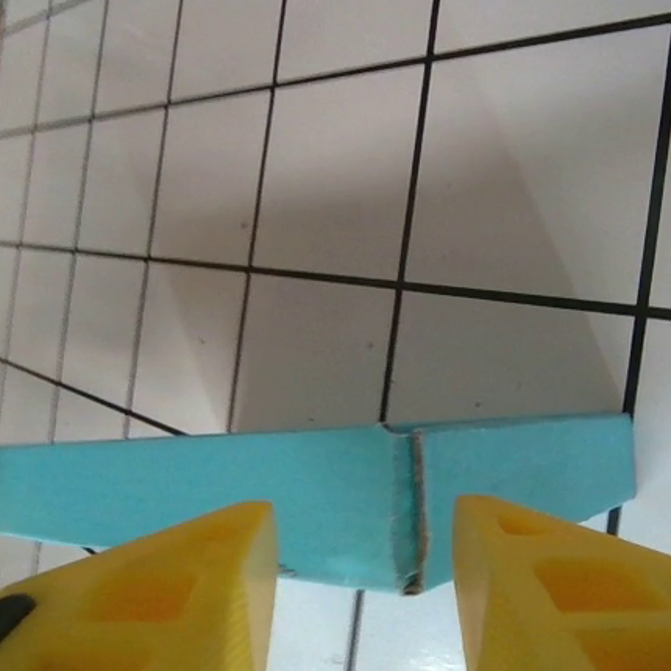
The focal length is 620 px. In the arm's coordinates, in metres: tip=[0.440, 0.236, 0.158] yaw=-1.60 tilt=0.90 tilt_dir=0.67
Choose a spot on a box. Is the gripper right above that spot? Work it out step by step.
Box: at (195, 486)
Where the gripper would land: (440, 511)
Gap right in the image: about -0.061 m
Gap up in the image: about 0.001 m
Image right, in the arm's axes = (cos(yaw), sin(yaw)) = (cos(-1.60), sin(-1.60)) = (-0.029, -1.000)
Image up, in the arm's axes = (-sin(yaw), cos(yaw)) = (1.000, -0.029)
Move = gap right * image right + gap up * image up = -0.061 * (-0.029, -1.000) + 0.001 * (1.000, -0.029) = (0.003, 0.061) m
New position = tip + move = (0.440, 0.236) + (0.003, 0.061) = (0.443, 0.297) m
Distance to move = sqrt(0.003^2 + 0.061^2) = 0.061 m
Lined up (within 0.02 m)? 0.061 >= 0.02, so no
